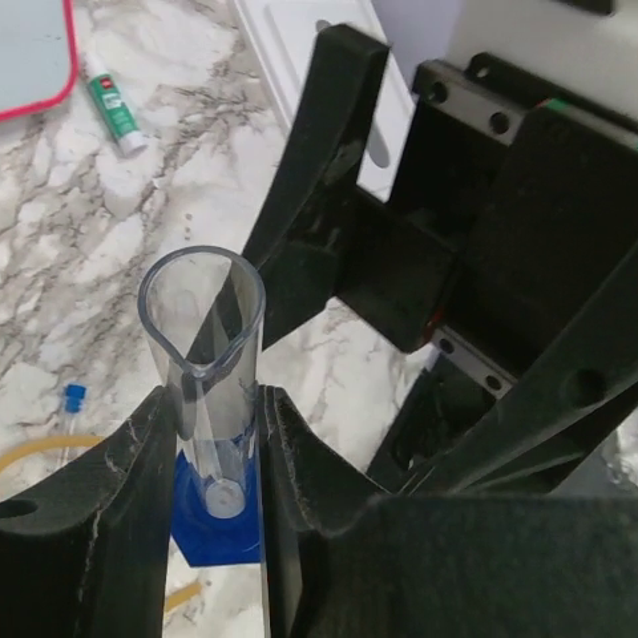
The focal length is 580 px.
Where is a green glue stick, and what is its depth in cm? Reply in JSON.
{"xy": [100, 83], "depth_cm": 42.9}
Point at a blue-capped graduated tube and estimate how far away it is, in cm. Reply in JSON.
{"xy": [202, 295], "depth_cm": 11.0}
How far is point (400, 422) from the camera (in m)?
0.561
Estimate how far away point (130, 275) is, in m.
0.428
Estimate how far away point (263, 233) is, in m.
0.176
